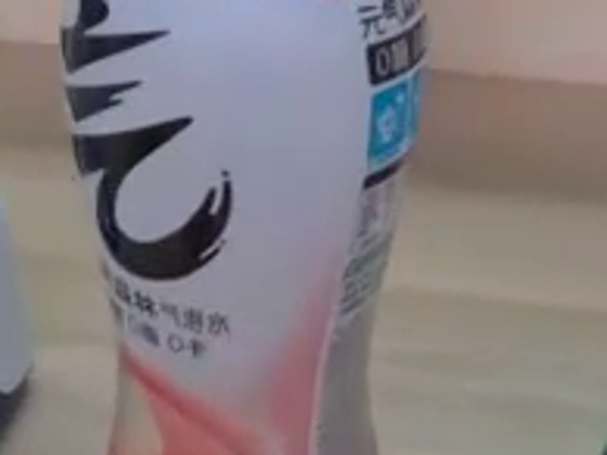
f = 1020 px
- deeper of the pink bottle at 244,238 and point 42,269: Point 42,269
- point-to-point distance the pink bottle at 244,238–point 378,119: 0.03 m
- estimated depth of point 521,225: 0.43 m
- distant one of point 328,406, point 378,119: Point 328,406
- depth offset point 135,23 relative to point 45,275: -0.24 m
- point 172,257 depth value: 0.18 m
